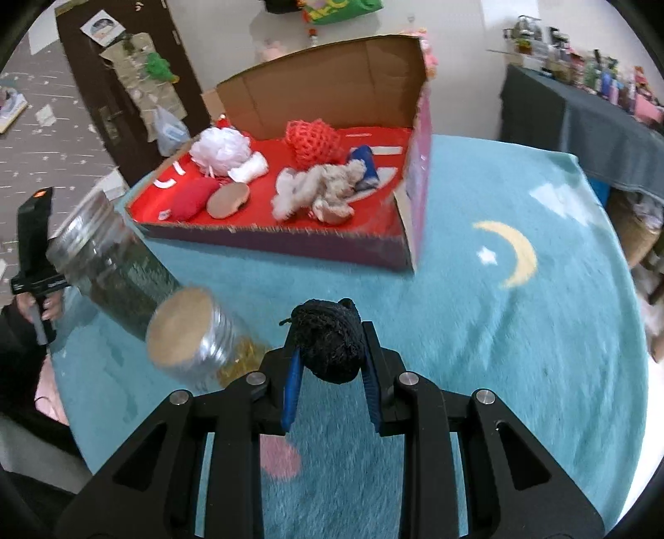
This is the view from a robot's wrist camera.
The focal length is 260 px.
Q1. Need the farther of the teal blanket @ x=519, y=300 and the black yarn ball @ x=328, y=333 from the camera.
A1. The teal blanket.

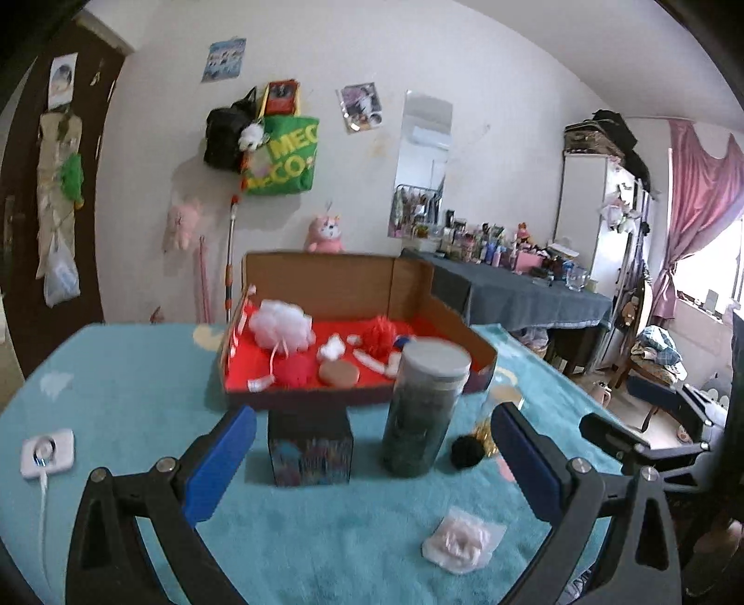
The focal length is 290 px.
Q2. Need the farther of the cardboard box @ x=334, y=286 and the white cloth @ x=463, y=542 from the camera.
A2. The cardboard box.

